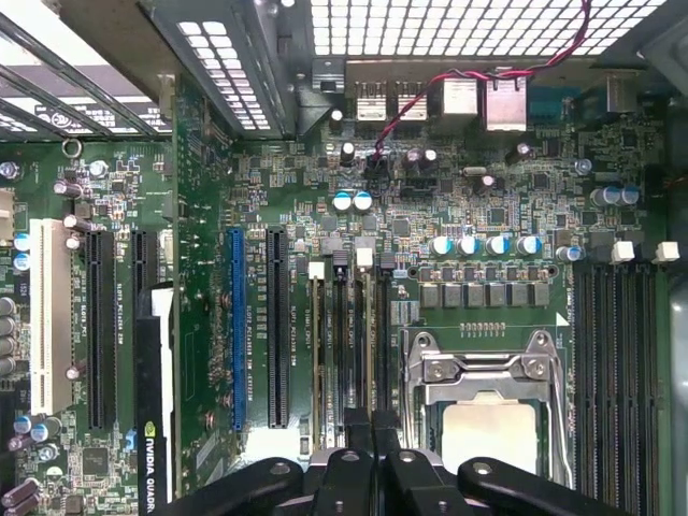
> So which is further, pixel (441,402) or pixel (335,484)?
Probably pixel (441,402).
> So which is further, pixel (223,413) or pixel (329,217)?
Probably pixel (329,217).
> the camera and pixel (145,235) less than 100 millimetres apart? Answer yes or no.
No
> Checking: how far is pixel (68,384) from my camera right now?
Pixel (68,384) sits about 192 millimetres away.
